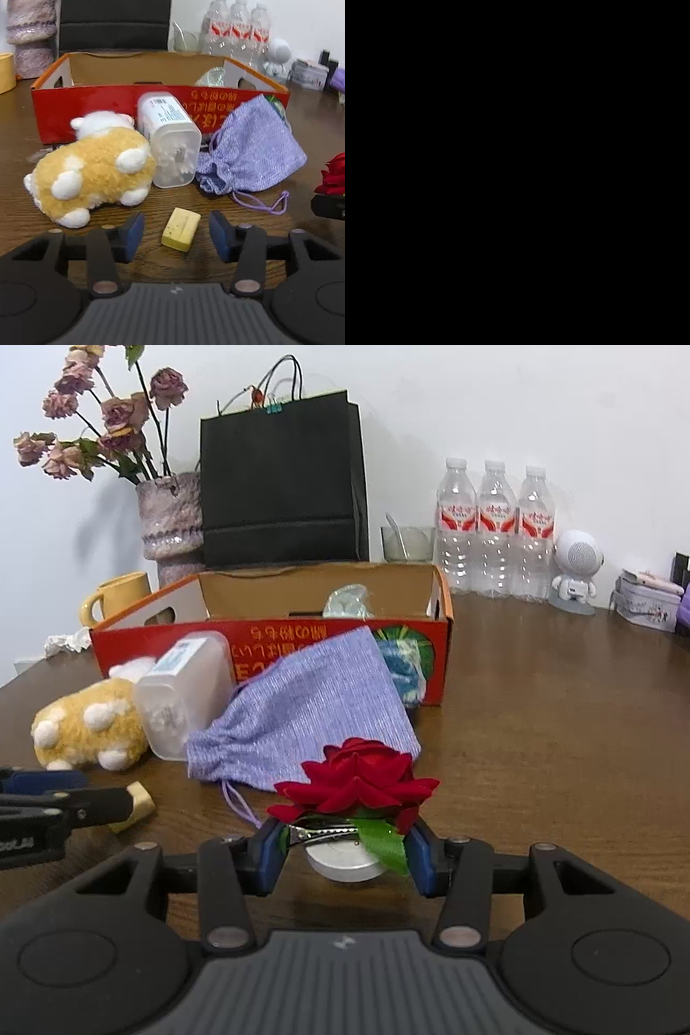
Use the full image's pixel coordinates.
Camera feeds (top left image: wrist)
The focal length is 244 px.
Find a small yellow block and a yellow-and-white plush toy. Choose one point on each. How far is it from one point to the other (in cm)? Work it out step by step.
Small yellow block: at (181, 228), depth ≈ 17.2 cm
Yellow-and-white plush toy: at (91, 176), depth ≈ 16.4 cm
Difference across the image ≈ 7.5 cm
Depth difference = 17.2 - 16.4 = 0.8 cm
Distance = √(difference across the image² + depth difference²) = √(7.5² + 0.8²) = 7.5 cm
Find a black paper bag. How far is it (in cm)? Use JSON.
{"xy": [116, 0], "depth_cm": 44.5}
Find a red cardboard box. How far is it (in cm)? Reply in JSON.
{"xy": [113, 101], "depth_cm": 25.3}
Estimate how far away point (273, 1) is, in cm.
59.0
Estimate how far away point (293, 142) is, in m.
0.264
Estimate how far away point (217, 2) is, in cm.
55.3
